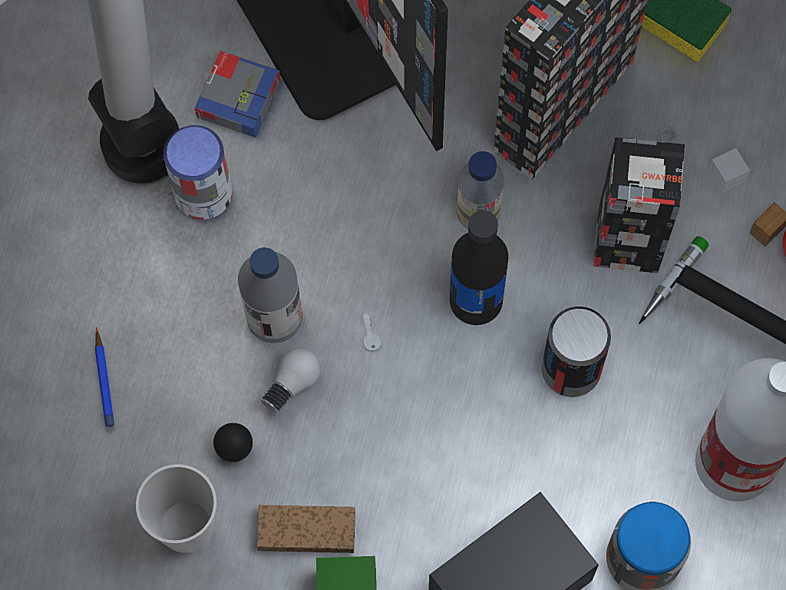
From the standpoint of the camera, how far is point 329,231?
2.316 m

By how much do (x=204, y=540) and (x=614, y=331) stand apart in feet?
1.674

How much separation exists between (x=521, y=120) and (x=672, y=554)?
49.6cm

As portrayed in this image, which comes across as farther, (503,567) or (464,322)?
(464,322)

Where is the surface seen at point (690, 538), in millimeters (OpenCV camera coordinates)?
(308, 251, 2108)

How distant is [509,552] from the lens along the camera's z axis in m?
2.106

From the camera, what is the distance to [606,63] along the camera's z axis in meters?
2.271

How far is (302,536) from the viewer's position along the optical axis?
85.70 inches

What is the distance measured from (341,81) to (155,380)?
0.413 meters

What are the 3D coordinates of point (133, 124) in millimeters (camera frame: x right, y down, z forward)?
(-283, -186, 2217)

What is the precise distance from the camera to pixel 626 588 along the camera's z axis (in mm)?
2166

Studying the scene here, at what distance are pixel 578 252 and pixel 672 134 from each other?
0.603 ft

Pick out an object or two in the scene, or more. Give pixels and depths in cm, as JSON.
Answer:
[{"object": "ball", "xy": [232, 442], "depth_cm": 219.0}, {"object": "block", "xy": [769, 224], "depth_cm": 227.7}]

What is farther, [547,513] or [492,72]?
[492,72]

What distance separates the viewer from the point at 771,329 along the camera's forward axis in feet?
7.106

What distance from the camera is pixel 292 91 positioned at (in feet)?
7.758

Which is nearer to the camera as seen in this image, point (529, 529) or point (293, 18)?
point (529, 529)

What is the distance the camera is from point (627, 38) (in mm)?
2277
